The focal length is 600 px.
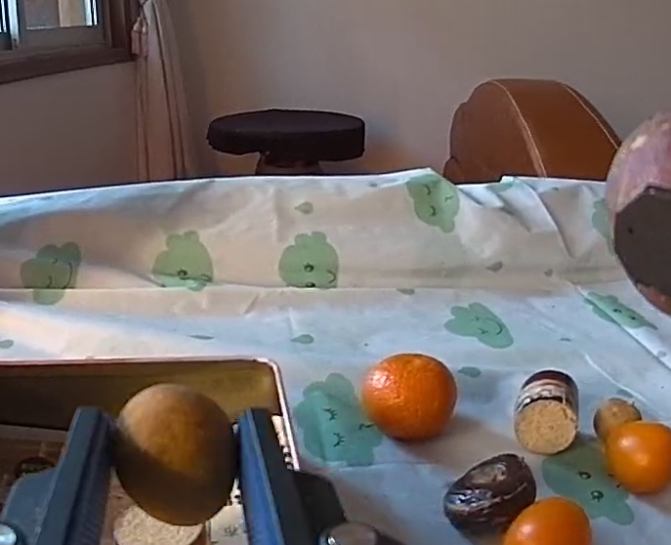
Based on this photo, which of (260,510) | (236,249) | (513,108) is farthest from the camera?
(513,108)

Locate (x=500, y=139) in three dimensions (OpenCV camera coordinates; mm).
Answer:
(477, -363, 1610)

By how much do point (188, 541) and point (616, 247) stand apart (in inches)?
6.02

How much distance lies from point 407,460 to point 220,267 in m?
0.22

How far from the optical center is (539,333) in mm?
388

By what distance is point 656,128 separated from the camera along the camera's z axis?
11.1cm

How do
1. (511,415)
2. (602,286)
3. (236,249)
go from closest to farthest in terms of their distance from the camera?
(511,415), (236,249), (602,286)

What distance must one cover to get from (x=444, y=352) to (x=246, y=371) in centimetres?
14.8

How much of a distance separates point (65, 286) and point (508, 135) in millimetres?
1375

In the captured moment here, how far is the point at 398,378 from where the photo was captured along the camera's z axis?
280 millimetres

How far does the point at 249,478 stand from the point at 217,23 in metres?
2.64

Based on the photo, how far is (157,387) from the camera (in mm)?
115

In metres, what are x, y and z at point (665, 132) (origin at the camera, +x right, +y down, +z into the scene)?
(0.071, -0.028, 0.109)

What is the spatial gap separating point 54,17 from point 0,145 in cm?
69.0

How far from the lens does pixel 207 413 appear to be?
0.11m

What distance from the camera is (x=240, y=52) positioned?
248.2 cm

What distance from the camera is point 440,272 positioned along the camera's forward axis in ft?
1.49

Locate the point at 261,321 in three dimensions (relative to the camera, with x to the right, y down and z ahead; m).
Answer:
(-0.047, 0.032, 0.380)

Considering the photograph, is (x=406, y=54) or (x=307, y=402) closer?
(x=307, y=402)

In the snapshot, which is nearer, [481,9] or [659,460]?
[659,460]

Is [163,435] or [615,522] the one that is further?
[615,522]

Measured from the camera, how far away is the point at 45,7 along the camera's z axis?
1.77 m

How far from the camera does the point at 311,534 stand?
0.08 m
